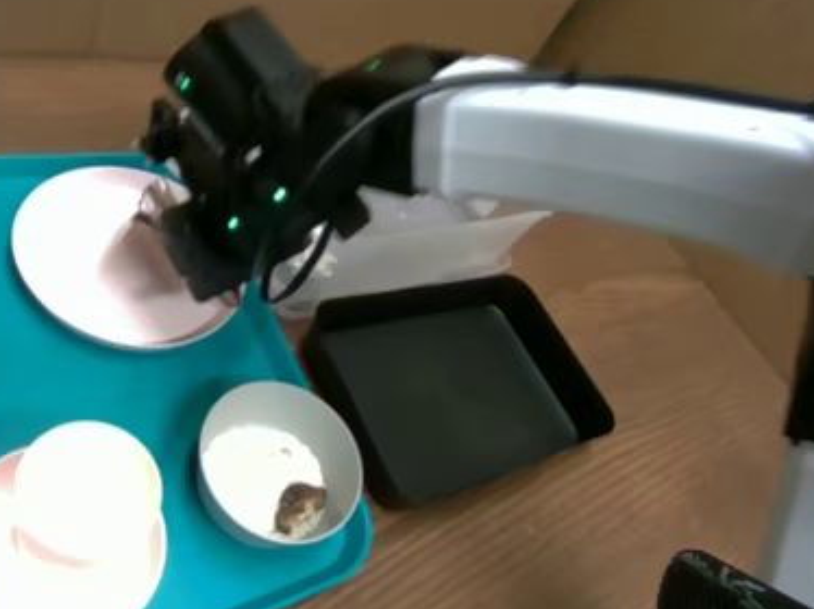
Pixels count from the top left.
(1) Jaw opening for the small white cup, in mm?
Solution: approx. 75 millimetres
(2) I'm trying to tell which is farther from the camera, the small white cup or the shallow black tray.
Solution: the shallow black tray
